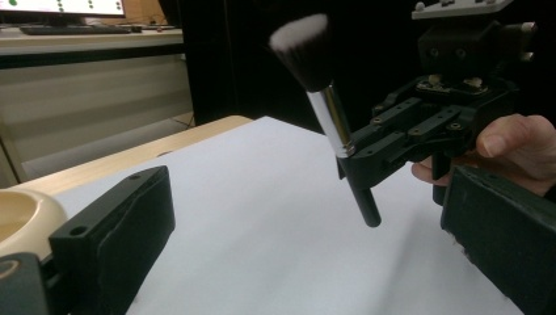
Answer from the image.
the spot at (428,246) distance from viewpoint (cm): 32
the spot at (165,139) distance from viewpoint (cm): 58
the spot at (201,105) distance from viewpoint (cm): 145
the spot at (148,223) distance from viewpoint (cm): 7
the spot at (167,49) distance from viewpoint (cm): 120
the spot at (290,117) distance from viewpoint (cm): 129
